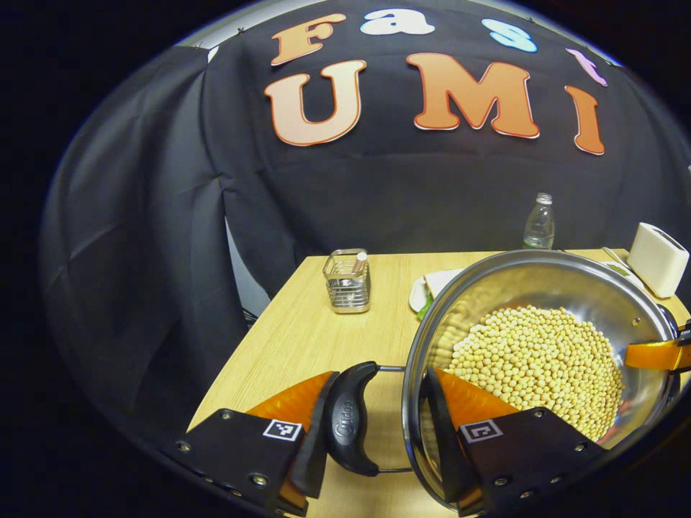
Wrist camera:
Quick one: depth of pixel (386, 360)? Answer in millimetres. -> 307
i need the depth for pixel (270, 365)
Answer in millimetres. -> 328
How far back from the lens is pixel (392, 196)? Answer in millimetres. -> 608
